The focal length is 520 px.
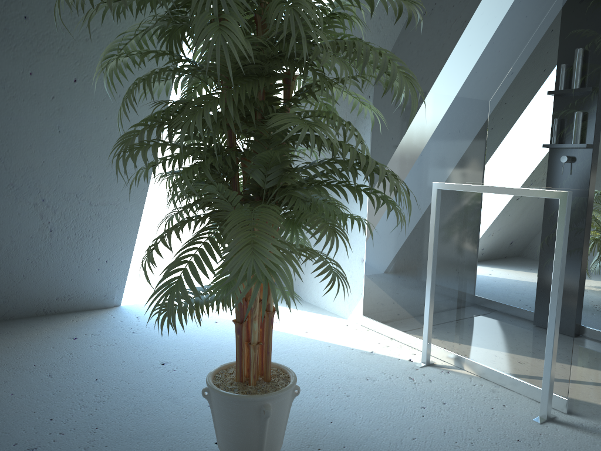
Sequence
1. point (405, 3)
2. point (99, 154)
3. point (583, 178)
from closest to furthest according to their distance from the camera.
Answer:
point (405, 3) → point (583, 178) → point (99, 154)

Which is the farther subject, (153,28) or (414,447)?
(414,447)

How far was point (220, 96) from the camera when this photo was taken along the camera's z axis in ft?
4.34

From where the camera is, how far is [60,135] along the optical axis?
7.42ft

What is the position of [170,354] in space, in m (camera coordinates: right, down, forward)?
(-0.62, 0.62, 2.49)

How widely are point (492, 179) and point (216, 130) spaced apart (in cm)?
139

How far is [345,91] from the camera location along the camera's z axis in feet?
5.79

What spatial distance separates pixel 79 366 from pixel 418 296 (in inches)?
64.4

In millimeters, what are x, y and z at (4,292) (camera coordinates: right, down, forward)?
(-1569, 353, 2758)

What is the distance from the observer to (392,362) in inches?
97.5

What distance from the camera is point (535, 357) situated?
2.11m

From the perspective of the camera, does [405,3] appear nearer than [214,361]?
Yes

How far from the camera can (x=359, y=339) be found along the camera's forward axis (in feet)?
9.12

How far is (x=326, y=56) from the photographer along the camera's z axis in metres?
1.20

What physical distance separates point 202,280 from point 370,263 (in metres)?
1.42

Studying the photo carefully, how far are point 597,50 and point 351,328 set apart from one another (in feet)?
5.93

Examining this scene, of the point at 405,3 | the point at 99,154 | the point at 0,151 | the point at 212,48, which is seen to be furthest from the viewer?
the point at 99,154

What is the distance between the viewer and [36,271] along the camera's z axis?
9.03ft

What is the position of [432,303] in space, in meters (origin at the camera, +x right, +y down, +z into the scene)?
(0.61, 0.36, 2.42)

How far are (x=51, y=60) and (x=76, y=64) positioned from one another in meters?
0.09

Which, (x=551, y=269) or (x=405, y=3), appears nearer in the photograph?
(x=405, y=3)

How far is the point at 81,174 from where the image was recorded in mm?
2451

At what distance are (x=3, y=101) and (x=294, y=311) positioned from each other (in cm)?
195
